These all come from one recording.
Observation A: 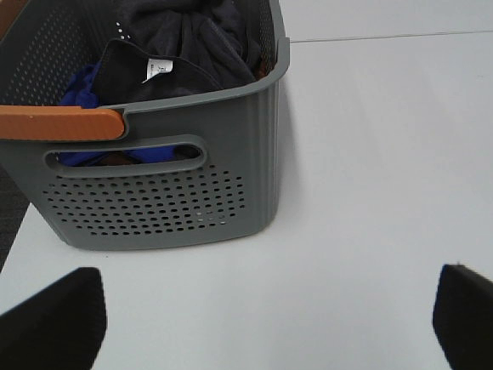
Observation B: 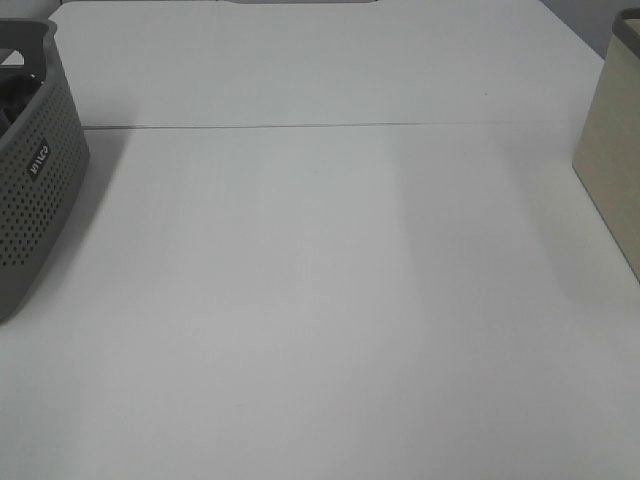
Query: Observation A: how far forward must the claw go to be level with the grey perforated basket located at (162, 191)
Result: That'd be 23.1 centimetres.
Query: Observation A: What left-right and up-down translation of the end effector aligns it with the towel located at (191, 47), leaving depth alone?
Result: Go 8.9 centimetres to the left and 4.8 centimetres up.
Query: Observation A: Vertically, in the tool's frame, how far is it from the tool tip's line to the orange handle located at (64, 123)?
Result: 1.1 centimetres up.
